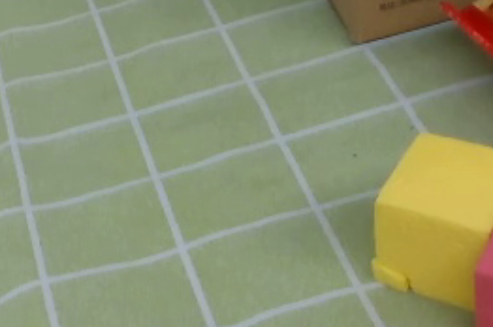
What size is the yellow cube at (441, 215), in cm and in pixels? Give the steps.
True size ≈ 4.8 cm
Edges: (411, 288), (471, 144)
Size in the image = sqrt((471 - 411)^2 + (288 - 144)^2) = 156 px
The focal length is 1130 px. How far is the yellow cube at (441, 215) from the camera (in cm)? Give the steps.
Depth = focal length * true size / size in the image = 1130 * 4.8 / 156 = 34.8 cm
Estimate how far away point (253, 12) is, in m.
0.488
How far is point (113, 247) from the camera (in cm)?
39.5
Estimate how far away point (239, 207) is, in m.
0.399
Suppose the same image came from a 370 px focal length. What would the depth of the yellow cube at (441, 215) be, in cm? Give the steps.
Depth = focal length * true size / size in the image = 370 * 4.8 / 156 = 11.4 cm
